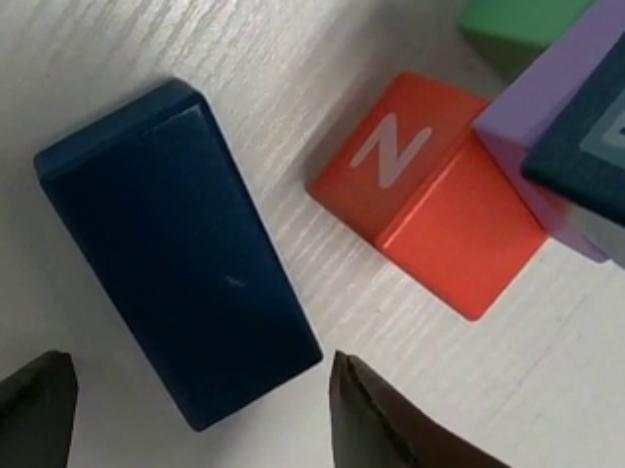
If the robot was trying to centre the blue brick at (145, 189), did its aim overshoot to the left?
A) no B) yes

A

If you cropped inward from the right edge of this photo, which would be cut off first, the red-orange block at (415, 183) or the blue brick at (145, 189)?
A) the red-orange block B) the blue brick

A

